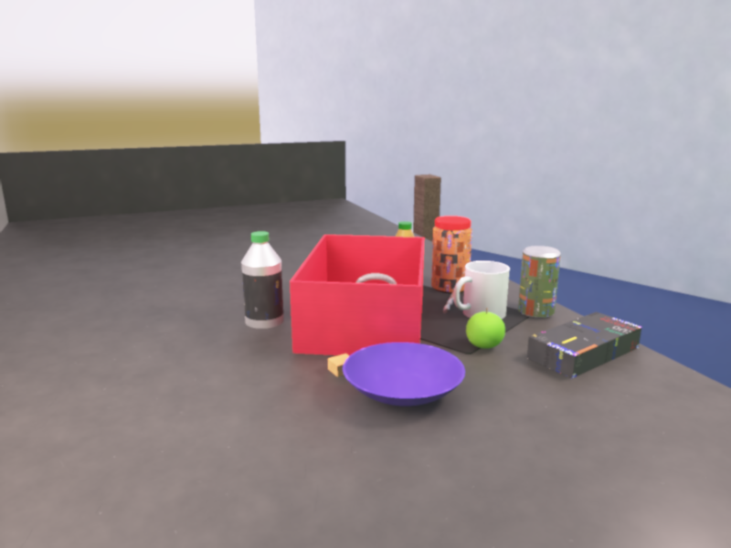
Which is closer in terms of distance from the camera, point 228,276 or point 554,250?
point 554,250

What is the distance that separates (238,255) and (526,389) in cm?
88.1

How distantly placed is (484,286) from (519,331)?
9.8 centimetres

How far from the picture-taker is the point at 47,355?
36.77 inches

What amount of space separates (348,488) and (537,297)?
0.57 metres

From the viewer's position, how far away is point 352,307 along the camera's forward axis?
90.3 centimetres

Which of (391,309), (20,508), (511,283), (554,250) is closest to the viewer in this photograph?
(20,508)

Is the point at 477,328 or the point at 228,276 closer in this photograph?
the point at 477,328

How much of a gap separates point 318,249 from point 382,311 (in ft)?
0.84

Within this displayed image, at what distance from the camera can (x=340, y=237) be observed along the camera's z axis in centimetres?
117.9

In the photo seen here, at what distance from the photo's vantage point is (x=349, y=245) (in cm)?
118.2

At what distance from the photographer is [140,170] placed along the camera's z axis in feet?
6.38

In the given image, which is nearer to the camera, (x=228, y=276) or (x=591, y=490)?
(x=591, y=490)

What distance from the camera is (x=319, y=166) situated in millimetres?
2173

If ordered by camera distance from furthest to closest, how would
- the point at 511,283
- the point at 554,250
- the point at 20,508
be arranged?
the point at 511,283 > the point at 554,250 > the point at 20,508

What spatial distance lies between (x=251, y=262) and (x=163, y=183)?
1.13 metres

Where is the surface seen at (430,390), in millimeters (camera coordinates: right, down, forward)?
(91, 162, 820)

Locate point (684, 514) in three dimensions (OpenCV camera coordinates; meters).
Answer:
(0.319, 0.240, 0.589)

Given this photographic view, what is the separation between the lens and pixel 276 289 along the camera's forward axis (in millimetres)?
1031

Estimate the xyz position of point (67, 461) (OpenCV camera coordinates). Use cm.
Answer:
(-34.0, 21.4, 67.1)

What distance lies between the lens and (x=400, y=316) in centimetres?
89.9

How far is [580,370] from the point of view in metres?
0.87

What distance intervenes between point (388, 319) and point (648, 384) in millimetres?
384
